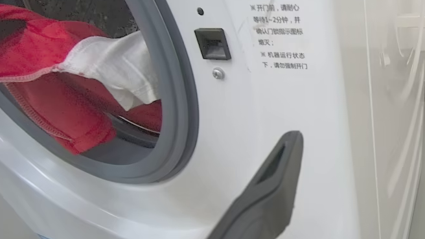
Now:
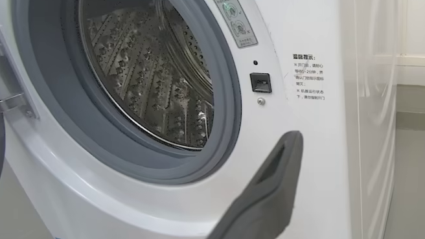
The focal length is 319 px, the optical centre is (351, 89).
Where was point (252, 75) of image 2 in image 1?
[198, 32]
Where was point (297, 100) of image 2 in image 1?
[263, 70]
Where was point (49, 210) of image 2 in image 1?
[20, 206]
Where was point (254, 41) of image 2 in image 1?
out of view
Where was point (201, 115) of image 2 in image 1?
hidden
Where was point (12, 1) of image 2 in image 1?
out of view
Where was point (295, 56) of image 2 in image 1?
out of view
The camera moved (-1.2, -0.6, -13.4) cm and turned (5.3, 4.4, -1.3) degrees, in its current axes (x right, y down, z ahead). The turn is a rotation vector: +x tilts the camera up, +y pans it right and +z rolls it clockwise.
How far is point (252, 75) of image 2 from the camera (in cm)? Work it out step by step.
Match in image 1: (198, 32)
Lens distortion: small
With the camera's turn undone = (198, 32) rotated by (-5.3, -4.4, 1.3) degrees = (170, 57)
Shift in x = 170 − 252 = -82 px
Pixels from centre = 170 − 351 = -181 px
Depth = (focal length × move right − pixels from centre × move ahead) ÷ shift = (319 × (-1.2) − (-181) × (-13.4)) ÷ (-82) = (-382.8 − 2425.4) ÷ (-82) = -2808.2 ÷ (-82) = 34.2 cm
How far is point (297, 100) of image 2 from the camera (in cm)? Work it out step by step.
Match in image 1: (263, 70)
Lens distortion: small
With the camera's turn undone = (263, 70) rotated by (-5.3, -4.4, 1.3) degrees = (236, 97)
Shift in x = 236 − 297 = -61 px
Pixels from centre = 236 − 351 = -115 px
Depth = (focal length × move right − pixels from centre × move ahead) ÷ shift = (319 × (-1.2) − (-115) × (-13.4)) ÷ (-61) = (-382.8 − 1541) ÷ (-61) = -1923.8 ÷ (-61) = 31.5 cm
